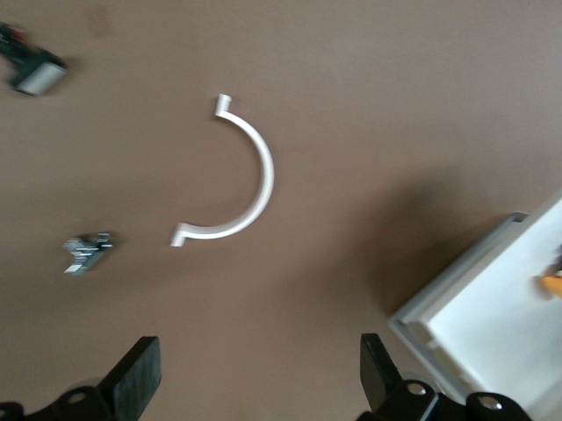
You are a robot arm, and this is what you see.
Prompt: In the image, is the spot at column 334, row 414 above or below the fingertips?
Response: The spot at column 334, row 414 appears below the fingertips in the image.

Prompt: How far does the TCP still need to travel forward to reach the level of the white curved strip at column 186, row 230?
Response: The white curved strip at column 186, row 230 lies ahead of the gripper tips, along the gripper axis, by 10.4 inches.

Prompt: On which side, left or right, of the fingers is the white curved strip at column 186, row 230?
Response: To line up with the white curved strip at column 186, row 230, the gripper must shift left.

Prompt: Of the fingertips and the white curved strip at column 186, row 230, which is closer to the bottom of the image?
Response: The fingertips are closer to the bottom edge than the white curved strip at column 186, row 230.

